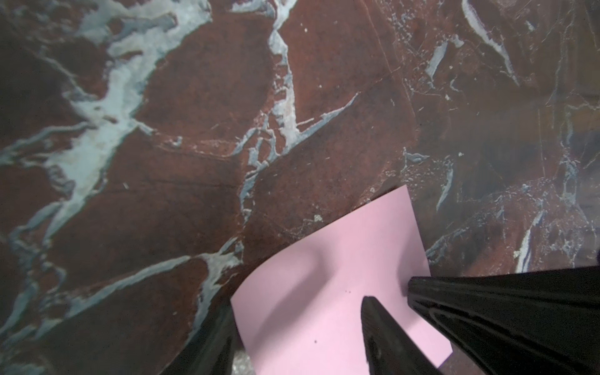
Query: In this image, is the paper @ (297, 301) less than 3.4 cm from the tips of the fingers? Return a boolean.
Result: True
